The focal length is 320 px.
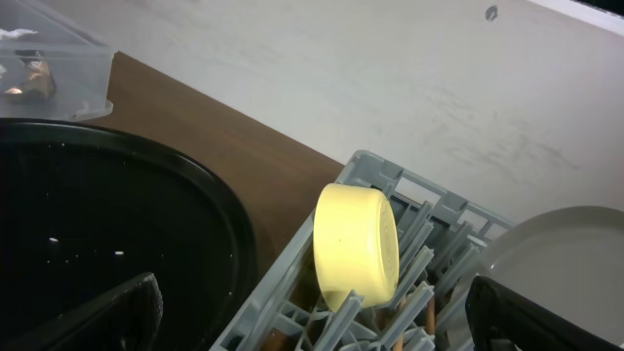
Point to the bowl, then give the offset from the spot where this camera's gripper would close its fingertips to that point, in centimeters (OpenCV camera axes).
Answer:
[356, 248], offset (3.6, 2.1, 14.7)

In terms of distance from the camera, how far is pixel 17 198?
29.6cm

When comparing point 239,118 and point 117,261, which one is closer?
point 117,261

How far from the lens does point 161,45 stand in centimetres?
69.4

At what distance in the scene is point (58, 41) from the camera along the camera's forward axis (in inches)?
18.82

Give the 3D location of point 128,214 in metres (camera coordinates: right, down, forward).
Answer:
(-0.188, 0.042, 0.327)

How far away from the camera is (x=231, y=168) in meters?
0.482

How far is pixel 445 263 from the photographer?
0.431m

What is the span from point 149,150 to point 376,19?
42.0 cm

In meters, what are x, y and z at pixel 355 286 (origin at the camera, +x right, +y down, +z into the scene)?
(0.036, 0.086, 0.245)

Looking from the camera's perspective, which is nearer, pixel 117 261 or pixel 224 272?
pixel 117 261

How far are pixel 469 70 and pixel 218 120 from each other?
1.491 feet

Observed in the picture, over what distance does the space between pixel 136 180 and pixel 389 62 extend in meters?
0.442

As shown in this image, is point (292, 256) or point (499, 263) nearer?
point (292, 256)

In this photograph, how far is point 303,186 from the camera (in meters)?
0.515

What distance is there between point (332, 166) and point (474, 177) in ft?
0.853

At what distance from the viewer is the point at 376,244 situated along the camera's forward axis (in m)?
0.244

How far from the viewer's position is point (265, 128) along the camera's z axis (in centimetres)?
66.2
